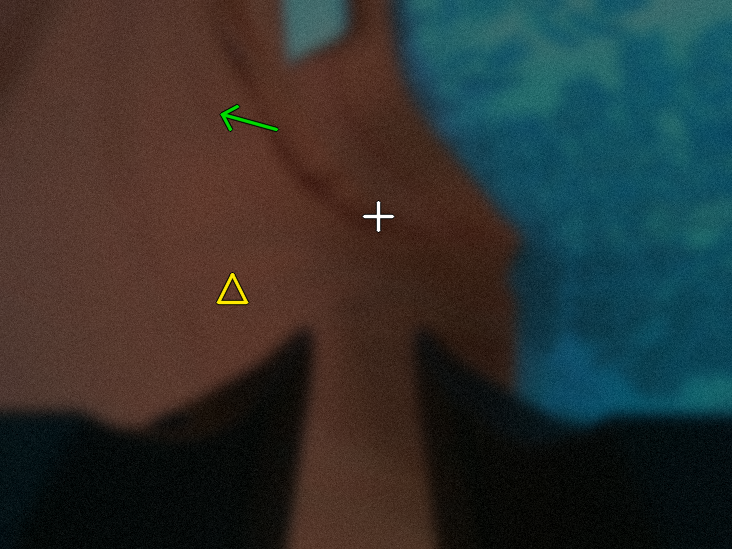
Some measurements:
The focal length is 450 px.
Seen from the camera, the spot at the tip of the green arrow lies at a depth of 15.7 cm.
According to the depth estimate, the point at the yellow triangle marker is 18.7 cm from the camera.
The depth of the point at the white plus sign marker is 14.9 cm.
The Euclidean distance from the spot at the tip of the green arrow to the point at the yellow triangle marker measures 6.9 cm.
